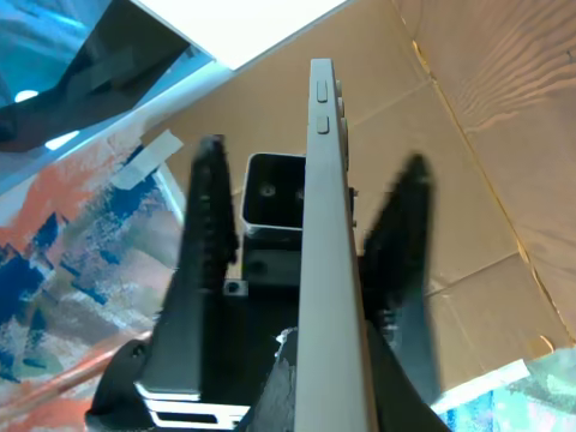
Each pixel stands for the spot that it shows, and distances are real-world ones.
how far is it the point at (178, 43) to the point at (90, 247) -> ~480 mm
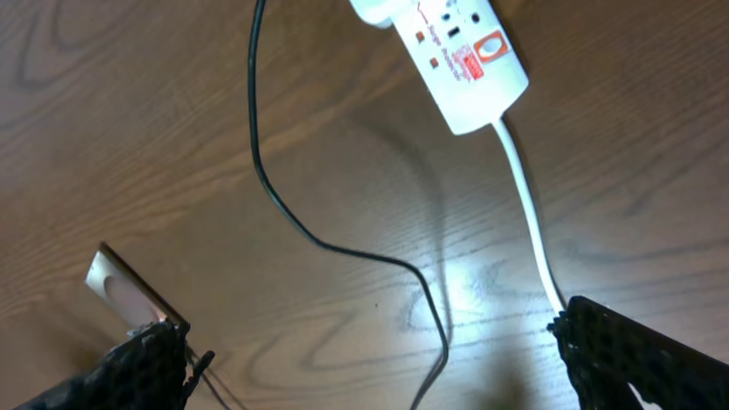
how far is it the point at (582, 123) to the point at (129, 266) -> ~545 mm
